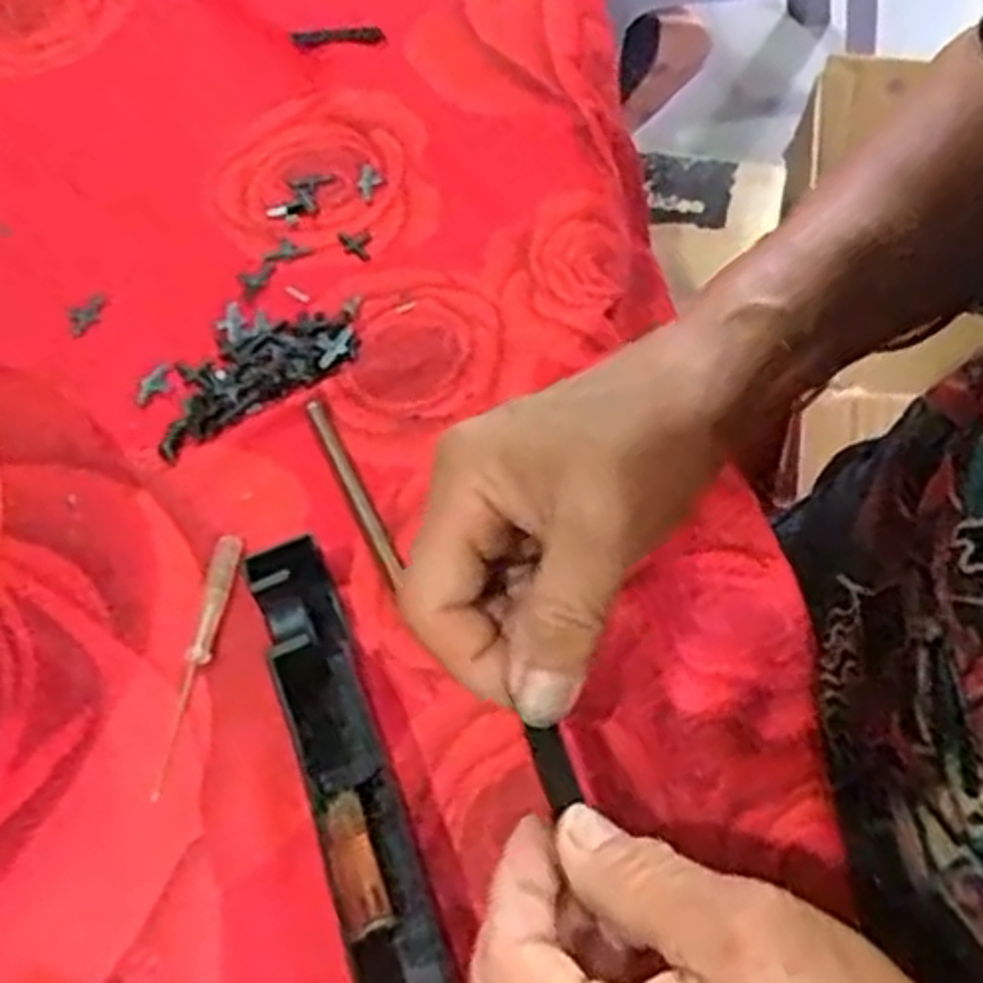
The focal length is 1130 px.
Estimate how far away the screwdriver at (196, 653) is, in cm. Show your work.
Opposite edges: (226, 536), (160, 799)
True size parallel to the image plane: about 8.7 cm
Apparent size = sqrt((226 - 160)^2 + (799 - 536)^2) = 271 px
Depth = focal length * true size / apparent size = 1130 * 8.7 / 271 = 36.3 cm
